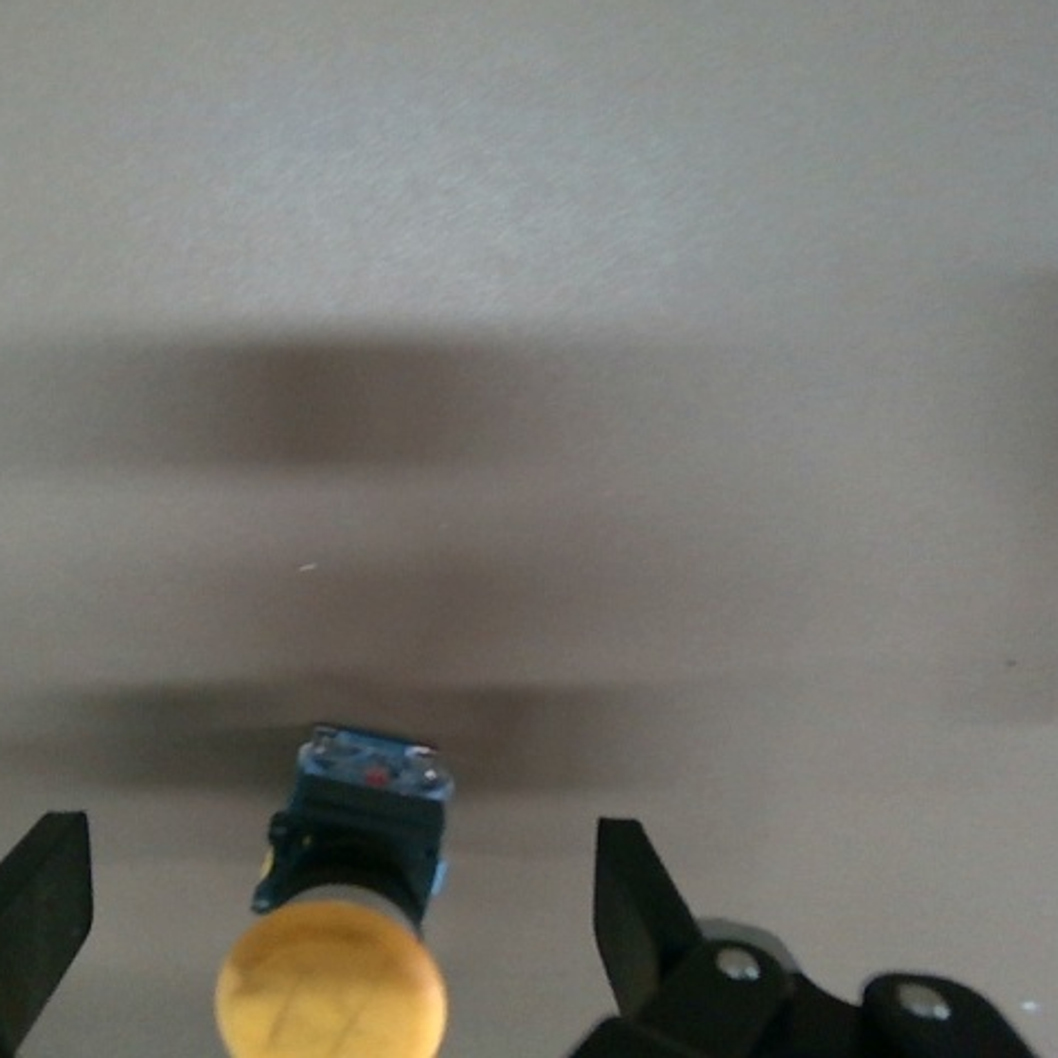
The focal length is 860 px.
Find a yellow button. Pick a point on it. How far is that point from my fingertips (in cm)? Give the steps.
Where the fingertips would meet: pixel (351, 841), depth ≈ 16.4 cm
Yellow button: pixel (334, 985), depth ≈ 14.1 cm
Forward = object depth - fingertip depth = 14.1 - 16.4 = -2.3 cm
Right of the fingertips ≈ -0.1 cm
Down from the fingertips ≈ 1.6 cm
Total distance = √(forward² + right² + down²) = √((-2.3)² + (-0.1)² + 1.6²) = 2.8 cm
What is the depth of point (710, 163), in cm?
18.7
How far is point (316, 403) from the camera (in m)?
0.197
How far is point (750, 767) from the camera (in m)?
0.221
